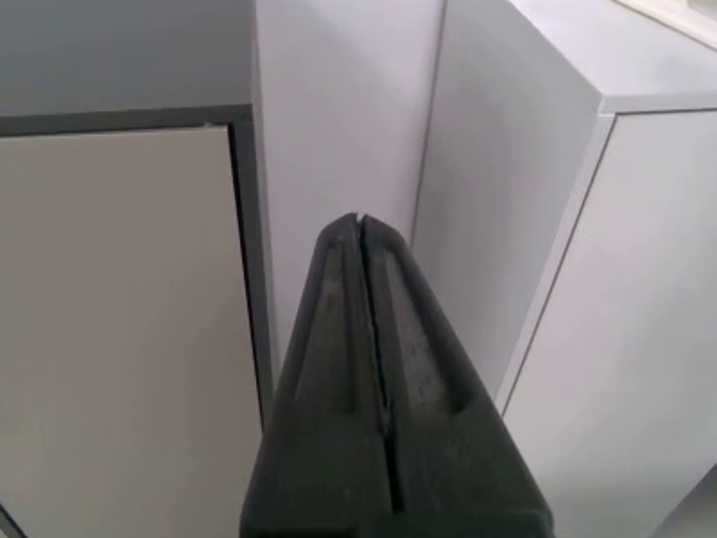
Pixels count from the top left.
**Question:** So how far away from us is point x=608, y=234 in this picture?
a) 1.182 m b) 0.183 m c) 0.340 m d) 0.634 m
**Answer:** c) 0.340 m

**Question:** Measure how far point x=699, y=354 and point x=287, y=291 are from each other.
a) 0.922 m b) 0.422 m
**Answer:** b) 0.422 m

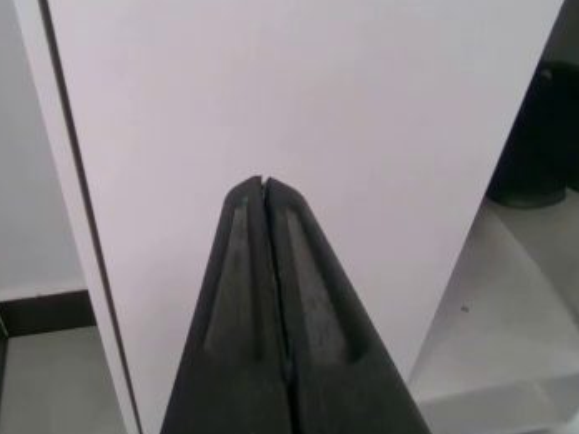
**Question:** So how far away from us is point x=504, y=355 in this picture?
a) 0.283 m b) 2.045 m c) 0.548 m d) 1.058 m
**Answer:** c) 0.548 m

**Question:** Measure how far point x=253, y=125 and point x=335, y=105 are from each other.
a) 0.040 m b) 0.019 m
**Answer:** a) 0.040 m

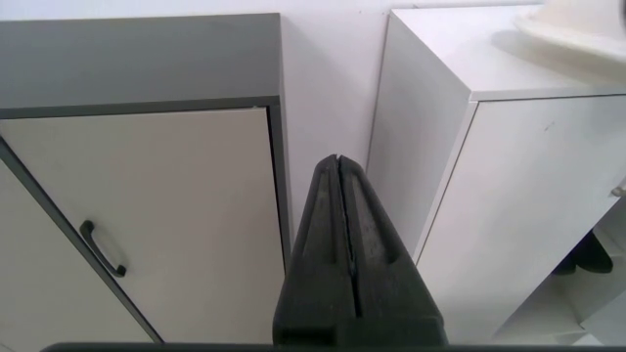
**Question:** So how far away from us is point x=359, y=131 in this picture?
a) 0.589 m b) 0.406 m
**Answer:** a) 0.589 m

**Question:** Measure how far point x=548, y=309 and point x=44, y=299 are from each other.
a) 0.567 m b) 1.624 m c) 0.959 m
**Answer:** c) 0.959 m

